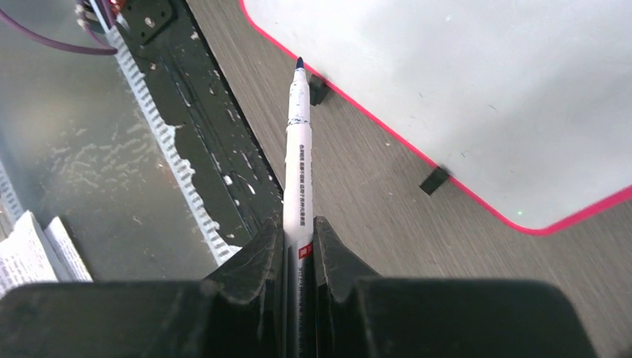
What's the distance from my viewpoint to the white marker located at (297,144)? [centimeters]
12.9 cm

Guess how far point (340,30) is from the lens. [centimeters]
27.3 cm

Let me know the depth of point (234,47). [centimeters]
39.6 cm

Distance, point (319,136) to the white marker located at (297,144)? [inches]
9.7 in

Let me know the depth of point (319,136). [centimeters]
37.3 cm

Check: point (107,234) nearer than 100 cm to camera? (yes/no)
Yes

